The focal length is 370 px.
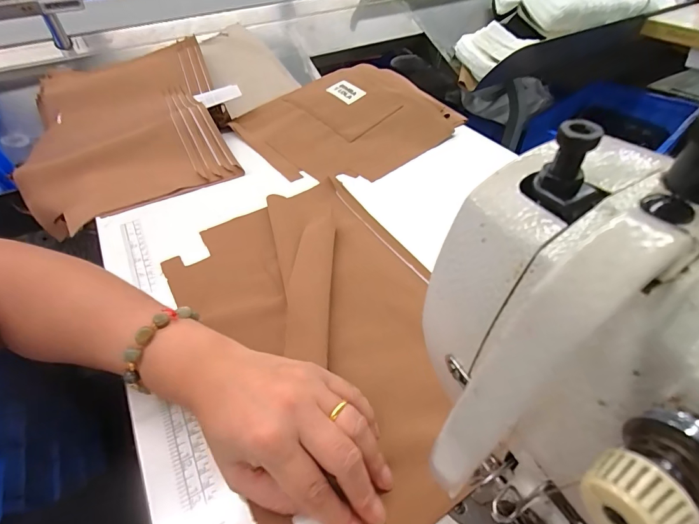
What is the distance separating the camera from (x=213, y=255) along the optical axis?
407 mm

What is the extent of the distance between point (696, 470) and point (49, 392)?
102.4 cm

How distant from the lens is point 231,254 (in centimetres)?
40.2

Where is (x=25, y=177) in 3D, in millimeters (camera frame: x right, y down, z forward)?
(-437, -115, 502)

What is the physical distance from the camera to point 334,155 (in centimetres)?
53.1

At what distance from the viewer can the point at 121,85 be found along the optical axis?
692 millimetres

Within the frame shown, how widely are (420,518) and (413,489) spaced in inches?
0.64

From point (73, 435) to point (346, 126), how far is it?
32.60 inches

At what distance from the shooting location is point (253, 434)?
212mm

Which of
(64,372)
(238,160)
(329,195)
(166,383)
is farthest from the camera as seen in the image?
(64,372)

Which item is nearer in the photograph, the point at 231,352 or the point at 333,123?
the point at 231,352

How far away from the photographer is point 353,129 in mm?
562

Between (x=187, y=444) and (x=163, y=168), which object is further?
(x=163, y=168)

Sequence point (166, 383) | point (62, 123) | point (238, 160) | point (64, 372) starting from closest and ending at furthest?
point (166, 383) → point (238, 160) → point (62, 123) → point (64, 372)

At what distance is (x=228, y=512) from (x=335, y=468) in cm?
8.6

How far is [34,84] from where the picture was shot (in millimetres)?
678

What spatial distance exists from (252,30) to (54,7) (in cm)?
37.6

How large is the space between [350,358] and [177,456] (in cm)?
14.5

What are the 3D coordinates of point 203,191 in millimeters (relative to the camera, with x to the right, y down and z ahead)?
(-191, -92, 487)

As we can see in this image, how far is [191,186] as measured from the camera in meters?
0.49

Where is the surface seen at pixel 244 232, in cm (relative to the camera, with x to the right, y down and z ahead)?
(-12.0, -3.4, 42.6)

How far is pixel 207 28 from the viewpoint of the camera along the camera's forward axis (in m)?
0.84

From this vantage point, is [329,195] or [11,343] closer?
[11,343]
